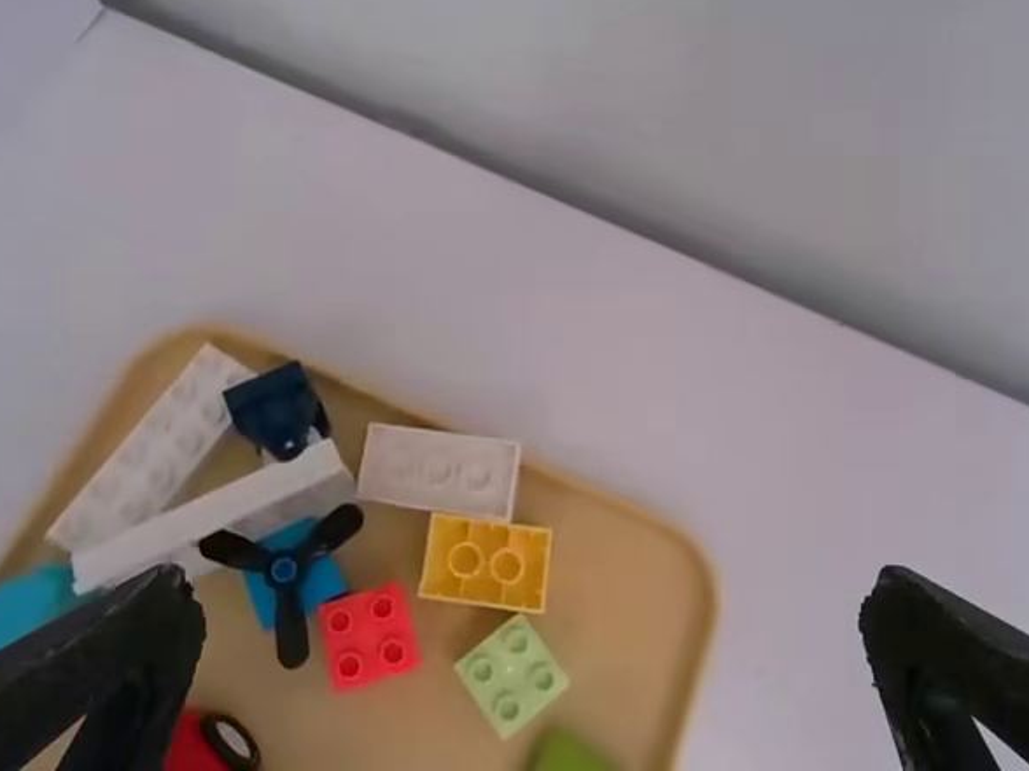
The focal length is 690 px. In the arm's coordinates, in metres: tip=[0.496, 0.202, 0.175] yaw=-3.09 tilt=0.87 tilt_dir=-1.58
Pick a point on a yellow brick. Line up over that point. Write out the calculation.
Yellow brick: pixel (489, 562)
Where the gripper would land: (492, 637)
Offset right in the image ~ -0.003 m
Offset up in the image ~ 0.027 m
Image right, in the arm's axes = (cos(yaw), sin(yaw)) = (cos(-3.09), sin(-3.09)) = (-0.999, -0.052)
Image up, in the arm's axes = (-sin(yaw), cos(yaw)) = (0.052, -0.999)
Move = offset right * image right + offset up * image up = -0.003 * (-0.999, -0.052) + 0.027 * (0.052, -0.999) = (0.004, -0.027) m
New position = tip + move = (0.496, 0.202) + (0.004, -0.027) = (0.500, 0.175) m
Length of the move = sqrt(0.004**2 + (-0.027)**2) = 0.027 m
Already lined up (within 0.02 m)? 0.027 >= 0.02, so no
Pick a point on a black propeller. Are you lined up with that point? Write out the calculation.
Black propeller: pixel (287, 562)
Where the gripper would land: (492, 637)
Offset right in the image ~ -0.078 m
Offset up in the image ~ 0.026 m
Image right, in the arm's axes = (cos(yaw), sin(yaw)) = (cos(-3.09), sin(-3.09)) = (-0.999, -0.052)
Image up, in the arm's axes = (-sin(yaw), cos(yaw)) = (0.052, -0.999)
Move = offset right * image right + offset up * image up = -0.078 * (-0.999, -0.052) + 0.026 * (0.052, -0.999) = (0.079, -0.022) m
New position = tip + move = (0.496, 0.202) + (0.079, -0.022) = (0.575, 0.180) m
Length of the move = sqrt(0.079**2 + (-0.022)**2) = 0.082 m
Lined up (within 0.02 m)? 0.082 >= 0.02, so no
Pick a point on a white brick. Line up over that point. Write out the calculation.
White brick: pixel (441, 471)
Where the gripper would land: (492, 637)
Offset right in the image ~ -0.022 m
Offset up in the image ~ 0.064 m
Image right, in the arm's axes = (cos(yaw), sin(yaw)) = (cos(-3.09), sin(-3.09)) = (-0.999, -0.052)
Image up, in the arm's axes = (-sin(yaw), cos(yaw)) = (0.052, -0.999)
Move = offset right * image right + offset up * image up = -0.022 * (-0.999, -0.052) + 0.064 * (0.052, -0.999) = (0.025, -0.063) m
New position = tip + move = (0.496, 0.202) + (0.025, -0.063) = (0.521, 0.139) m
Length of the move = sqrt(0.025**2 + (-0.063)**2) = 0.068 m
Already lined up (within 0.02 m)? 0.068 >= 0.02, so no
